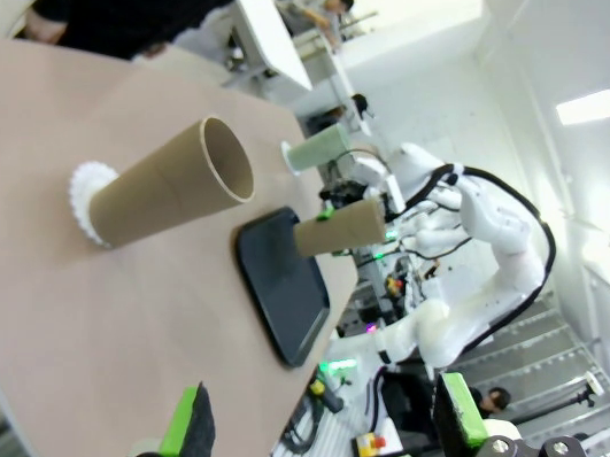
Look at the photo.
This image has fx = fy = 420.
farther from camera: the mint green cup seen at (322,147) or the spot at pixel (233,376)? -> the mint green cup seen at (322,147)
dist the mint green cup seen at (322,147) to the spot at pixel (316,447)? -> around 2.5 feet
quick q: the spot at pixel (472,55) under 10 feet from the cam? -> no
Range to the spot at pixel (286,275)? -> around 2.7 feet
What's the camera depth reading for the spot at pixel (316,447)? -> around 3.2 feet
